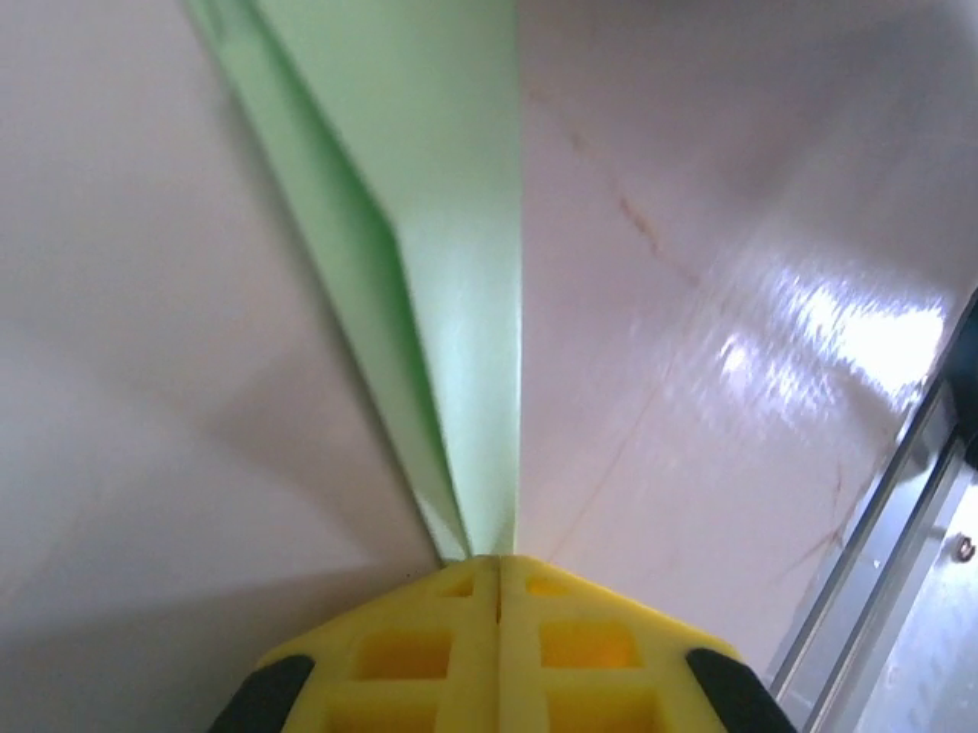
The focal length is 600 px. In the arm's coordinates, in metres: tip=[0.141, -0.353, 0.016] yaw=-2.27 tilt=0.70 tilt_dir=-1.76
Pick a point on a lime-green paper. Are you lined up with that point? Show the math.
Lime-green paper: pixel (382, 103)
Spot straight below the gripper: (490, 583)
Error right in the picture ≈ -0.017 m
Error up in the picture ≈ 0.070 m
Picture right, in the arm's axes = (cos(yaw), sin(yaw)) = (cos(-2.27), sin(-2.27)) = (-0.644, -0.765)
Picture up, in the arm's axes = (-sin(yaw), cos(yaw)) = (0.765, -0.644)
Move = error right × picture right + error up × picture up = -0.017 × (-0.644, -0.765) + 0.070 × (0.765, -0.644) = (0.064, -0.032) m
Goal = tip + move = (0.141, -0.353) + (0.064, -0.032) = (0.205, -0.385) m
Distance to move = √(0.064² + (-0.032)²) = 0.072 m
Lined up (within 0.02 m)? 0.072 ≥ 0.02, so no
